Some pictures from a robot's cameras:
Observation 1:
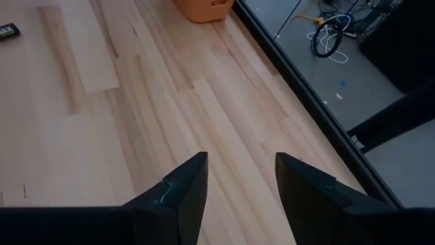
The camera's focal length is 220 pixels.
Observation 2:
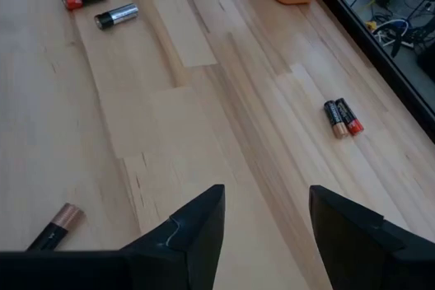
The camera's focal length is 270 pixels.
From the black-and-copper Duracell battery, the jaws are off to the right as seen in the photo.
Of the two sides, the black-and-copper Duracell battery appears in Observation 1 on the left.
